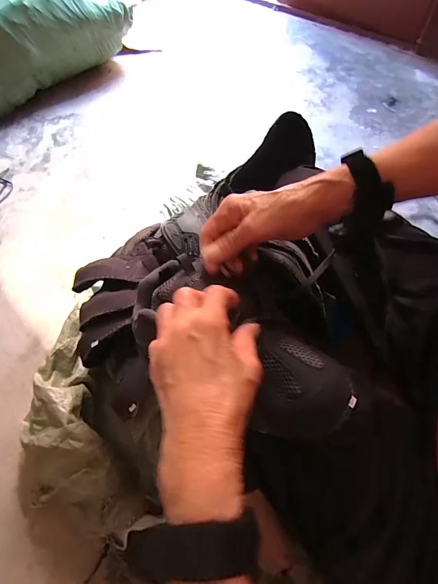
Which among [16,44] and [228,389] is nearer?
[228,389]

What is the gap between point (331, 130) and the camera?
108.2 centimetres

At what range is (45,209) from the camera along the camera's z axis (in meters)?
1.00

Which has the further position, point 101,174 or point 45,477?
point 101,174

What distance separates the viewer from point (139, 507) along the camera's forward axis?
0.62 meters

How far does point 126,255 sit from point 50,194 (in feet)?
2.28

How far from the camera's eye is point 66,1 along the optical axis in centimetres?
98.1

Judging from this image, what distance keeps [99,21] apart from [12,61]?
345 mm

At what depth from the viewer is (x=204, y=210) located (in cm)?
52.2

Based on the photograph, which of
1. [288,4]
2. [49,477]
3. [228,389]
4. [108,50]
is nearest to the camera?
[228,389]

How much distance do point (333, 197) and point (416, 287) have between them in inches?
6.52

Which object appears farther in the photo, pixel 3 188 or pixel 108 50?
pixel 108 50

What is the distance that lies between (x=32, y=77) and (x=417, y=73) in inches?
58.21

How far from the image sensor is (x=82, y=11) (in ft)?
3.35

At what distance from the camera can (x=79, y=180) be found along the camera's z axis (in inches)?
41.88

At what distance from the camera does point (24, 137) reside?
45.03 inches

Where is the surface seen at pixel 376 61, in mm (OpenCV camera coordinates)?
(647, -953, 1200)

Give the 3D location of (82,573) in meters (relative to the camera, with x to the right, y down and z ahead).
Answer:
(-0.242, 0.483, 0.656)

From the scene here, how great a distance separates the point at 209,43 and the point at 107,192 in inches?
37.19

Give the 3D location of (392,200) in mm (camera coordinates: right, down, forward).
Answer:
(165, -90, 298)

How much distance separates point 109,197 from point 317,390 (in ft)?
3.04

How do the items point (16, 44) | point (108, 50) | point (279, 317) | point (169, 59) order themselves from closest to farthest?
1. point (279, 317)
2. point (16, 44)
3. point (108, 50)
4. point (169, 59)

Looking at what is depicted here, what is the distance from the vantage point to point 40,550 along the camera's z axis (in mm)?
680
